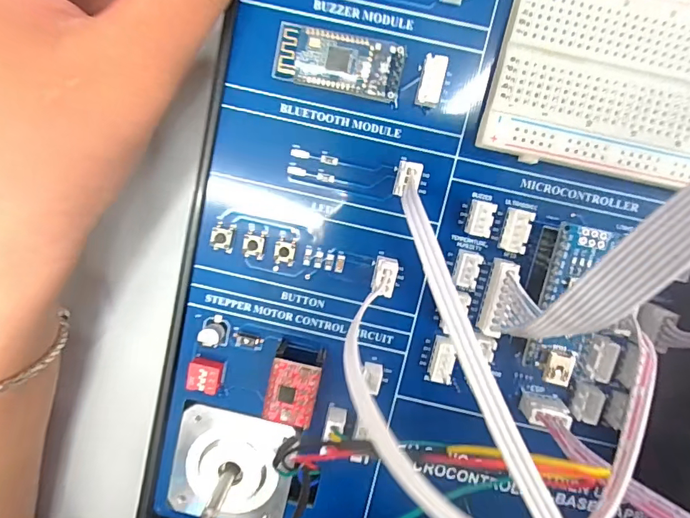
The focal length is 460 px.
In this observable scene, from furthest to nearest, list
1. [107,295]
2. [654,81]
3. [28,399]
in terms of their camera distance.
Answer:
[107,295] → [28,399] → [654,81]

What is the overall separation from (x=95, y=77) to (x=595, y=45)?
5.16 inches

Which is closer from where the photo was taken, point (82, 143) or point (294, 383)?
point (82, 143)

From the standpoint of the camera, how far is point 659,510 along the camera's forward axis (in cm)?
10.8

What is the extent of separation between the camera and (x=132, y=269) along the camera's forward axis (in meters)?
0.196

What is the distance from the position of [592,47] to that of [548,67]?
13mm

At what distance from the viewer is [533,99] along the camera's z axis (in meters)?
0.131

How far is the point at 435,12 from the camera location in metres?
0.137

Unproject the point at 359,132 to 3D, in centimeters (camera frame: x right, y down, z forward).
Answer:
(0.4, -3.9, 14.4)

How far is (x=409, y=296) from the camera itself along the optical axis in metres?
0.151

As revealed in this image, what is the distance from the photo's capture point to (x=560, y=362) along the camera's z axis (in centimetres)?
13.6

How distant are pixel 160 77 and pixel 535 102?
10.2 centimetres

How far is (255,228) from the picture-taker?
15.0 cm

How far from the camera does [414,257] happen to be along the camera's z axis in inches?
5.89

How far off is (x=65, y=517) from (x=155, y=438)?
0.327 feet

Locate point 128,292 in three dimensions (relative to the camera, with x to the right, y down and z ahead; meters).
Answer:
(-0.092, 0.014, 0.197)

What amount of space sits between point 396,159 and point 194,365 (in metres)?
0.094

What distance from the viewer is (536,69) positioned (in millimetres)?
130

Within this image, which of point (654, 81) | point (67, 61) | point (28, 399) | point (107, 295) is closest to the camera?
point (67, 61)

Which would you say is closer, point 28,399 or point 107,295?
point 28,399

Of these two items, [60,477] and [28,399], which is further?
[60,477]

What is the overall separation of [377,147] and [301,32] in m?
0.040

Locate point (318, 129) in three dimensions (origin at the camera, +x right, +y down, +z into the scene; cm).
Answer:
(-0.8, -4.0, 14.5)
